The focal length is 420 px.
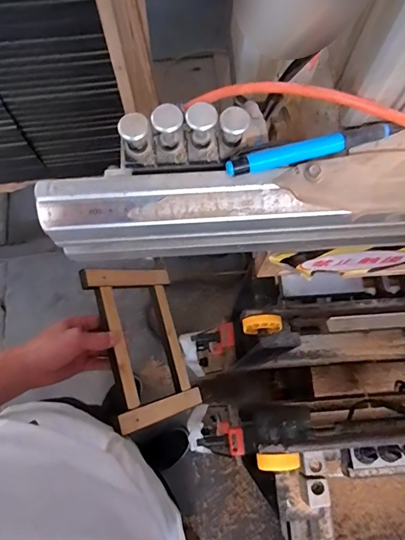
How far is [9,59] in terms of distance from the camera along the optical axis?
1.954ft

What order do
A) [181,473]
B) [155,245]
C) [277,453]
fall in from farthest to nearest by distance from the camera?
[181,473] > [277,453] > [155,245]

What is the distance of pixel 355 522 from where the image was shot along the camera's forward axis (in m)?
1.404

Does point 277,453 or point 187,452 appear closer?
point 277,453

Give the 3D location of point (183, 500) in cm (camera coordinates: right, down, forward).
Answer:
(-6.3, 76.4, 138.6)

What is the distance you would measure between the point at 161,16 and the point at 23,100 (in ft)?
5.053

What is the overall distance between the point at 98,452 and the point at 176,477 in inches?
42.14

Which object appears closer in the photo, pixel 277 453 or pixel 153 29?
pixel 277 453

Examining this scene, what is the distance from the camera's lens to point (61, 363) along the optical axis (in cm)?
55.2

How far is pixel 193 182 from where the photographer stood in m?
0.275

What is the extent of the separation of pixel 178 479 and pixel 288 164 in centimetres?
136.9

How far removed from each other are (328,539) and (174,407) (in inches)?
29.44

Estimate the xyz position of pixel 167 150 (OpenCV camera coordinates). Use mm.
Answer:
(-23, -79, 276)

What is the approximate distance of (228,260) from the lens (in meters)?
1.571

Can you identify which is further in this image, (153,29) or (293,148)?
(153,29)

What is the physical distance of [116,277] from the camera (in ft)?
2.146

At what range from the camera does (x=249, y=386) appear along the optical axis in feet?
4.635

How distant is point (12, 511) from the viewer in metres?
0.258

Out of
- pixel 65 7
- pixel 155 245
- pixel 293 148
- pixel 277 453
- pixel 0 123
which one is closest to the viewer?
pixel 293 148

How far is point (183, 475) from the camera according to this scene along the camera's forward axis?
1.404m

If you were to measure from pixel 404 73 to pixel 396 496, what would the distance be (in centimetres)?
155.9

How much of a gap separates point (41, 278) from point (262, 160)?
61.48 inches

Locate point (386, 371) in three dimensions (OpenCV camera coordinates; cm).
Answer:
(67.0, 37.2, 152.8)
